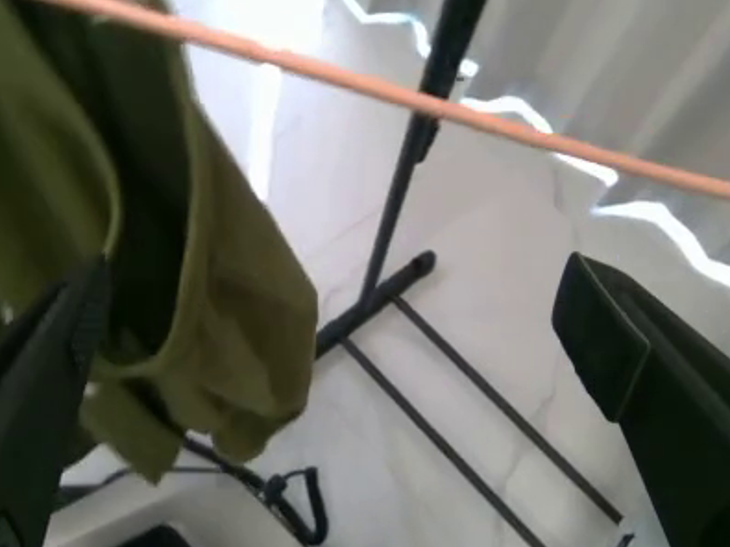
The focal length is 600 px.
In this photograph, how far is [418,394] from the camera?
1143 millimetres

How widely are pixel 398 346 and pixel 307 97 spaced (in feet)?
2.221

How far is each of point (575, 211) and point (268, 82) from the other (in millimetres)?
788

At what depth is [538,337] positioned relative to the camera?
49.02 inches

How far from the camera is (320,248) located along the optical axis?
127.1 cm

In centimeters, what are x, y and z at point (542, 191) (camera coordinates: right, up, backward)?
(39.7, 18.6, -142.7)

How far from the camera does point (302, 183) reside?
1.347m

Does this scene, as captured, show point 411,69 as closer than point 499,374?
No

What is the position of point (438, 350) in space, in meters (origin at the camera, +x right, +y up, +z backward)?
(0.140, -0.151, -1.196)

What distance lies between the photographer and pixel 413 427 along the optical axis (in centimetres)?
111.0

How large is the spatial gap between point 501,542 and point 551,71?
0.995 m

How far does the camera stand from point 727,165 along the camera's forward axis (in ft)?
4.103

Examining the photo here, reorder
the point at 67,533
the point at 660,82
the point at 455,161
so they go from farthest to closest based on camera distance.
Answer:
the point at 455,161 > the point at 660,82 > the point at 67,533

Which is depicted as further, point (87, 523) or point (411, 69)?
point (411, 69)

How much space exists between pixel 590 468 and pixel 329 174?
794 mm

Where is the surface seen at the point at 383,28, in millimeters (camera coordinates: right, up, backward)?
(44, 653, -1629)

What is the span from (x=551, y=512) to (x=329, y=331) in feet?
1.647

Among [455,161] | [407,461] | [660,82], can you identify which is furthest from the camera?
[455,161]

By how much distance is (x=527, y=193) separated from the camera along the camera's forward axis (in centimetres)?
141.9

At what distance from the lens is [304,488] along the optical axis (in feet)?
3.284

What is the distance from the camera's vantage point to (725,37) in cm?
111.0

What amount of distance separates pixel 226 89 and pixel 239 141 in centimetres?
16.5
